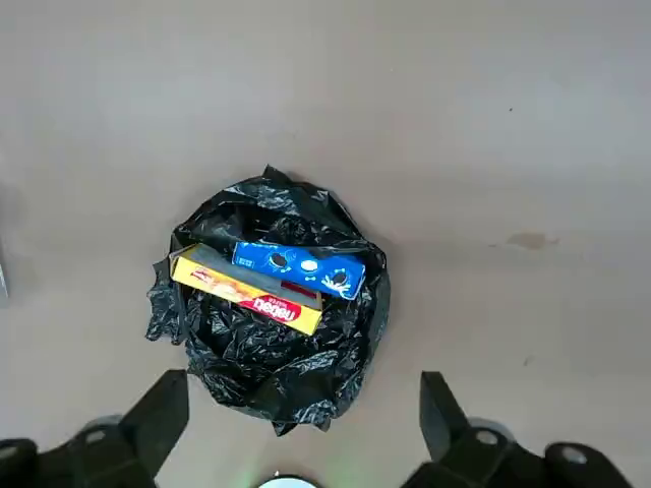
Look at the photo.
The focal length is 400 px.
> Now determine: the blue packet or the black bag, which is farther from the camera?
black bag
> Work out how long the blue packet is. Use cm.
17.5
> Now find how far the blue packet at x=336, y=275 is from the black bag at x=279, y=375. Use cm.
20.3
